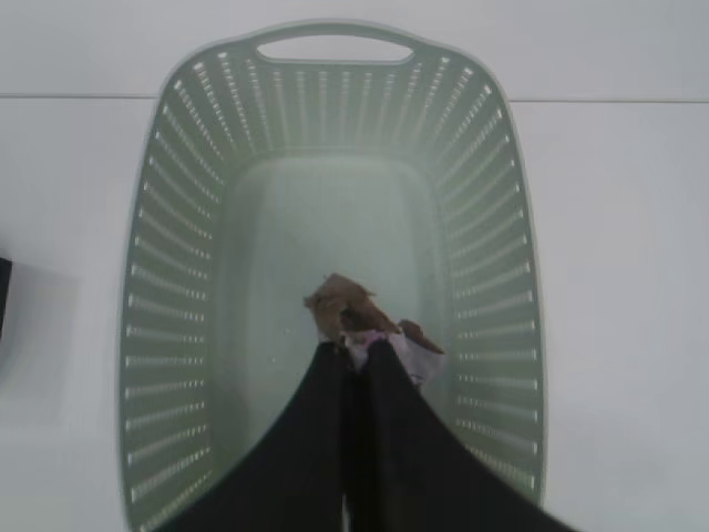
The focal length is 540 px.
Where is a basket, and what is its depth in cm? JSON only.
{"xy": [167, 334], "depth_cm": 23.4}
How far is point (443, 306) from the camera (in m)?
0.294
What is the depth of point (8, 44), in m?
0.327
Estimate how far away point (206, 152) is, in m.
0.273
